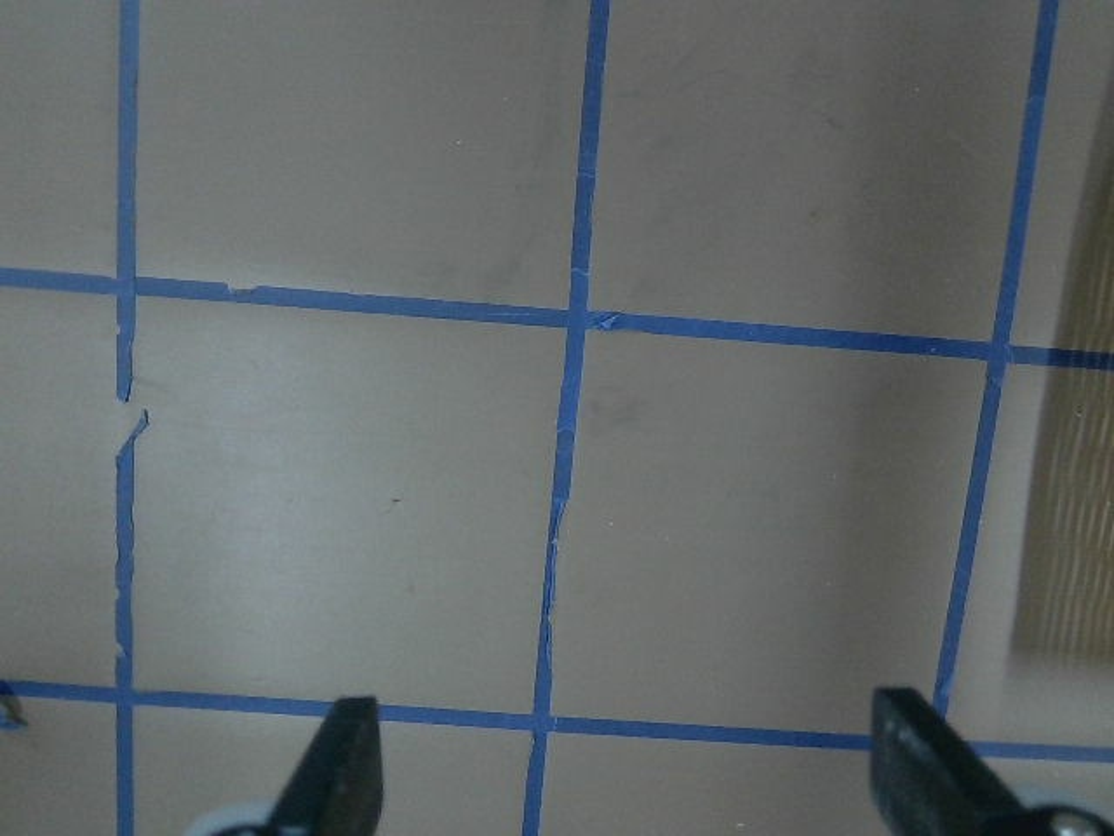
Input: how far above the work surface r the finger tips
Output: The fingertips are 29.6 cm off the work surface.
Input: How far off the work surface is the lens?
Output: The lens's height over the work surface is 44.5 cm.
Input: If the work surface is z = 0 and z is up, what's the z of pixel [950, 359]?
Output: Measured up from the work surface, pixel [950, 359] is at 0.0 cm.
